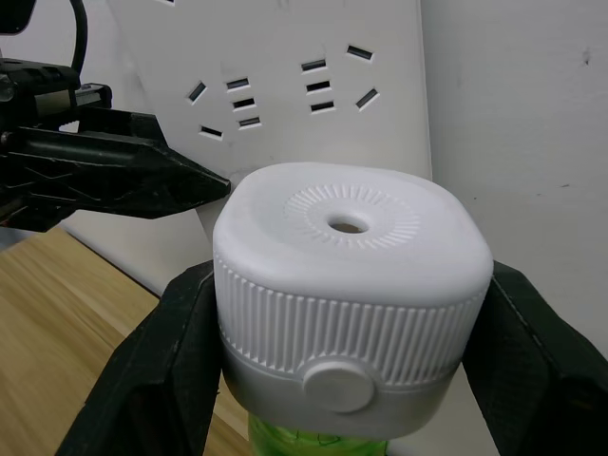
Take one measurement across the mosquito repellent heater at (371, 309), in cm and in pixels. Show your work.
Actual size ~ 5.1 cm
Endpoints: (217, 309), (480, 309)
Size in the image = 480 - 217 = 263 px
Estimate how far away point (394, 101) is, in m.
0.113
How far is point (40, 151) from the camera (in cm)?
12.1
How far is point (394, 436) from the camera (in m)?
0.077
